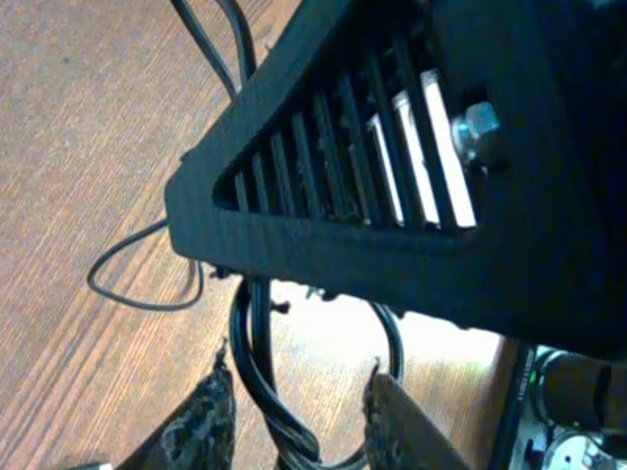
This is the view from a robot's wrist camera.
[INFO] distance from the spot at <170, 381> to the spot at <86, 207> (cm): 13.6
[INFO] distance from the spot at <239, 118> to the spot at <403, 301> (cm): 4.2
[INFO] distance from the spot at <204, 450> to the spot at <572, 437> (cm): 44.8
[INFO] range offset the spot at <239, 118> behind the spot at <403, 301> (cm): 2.2
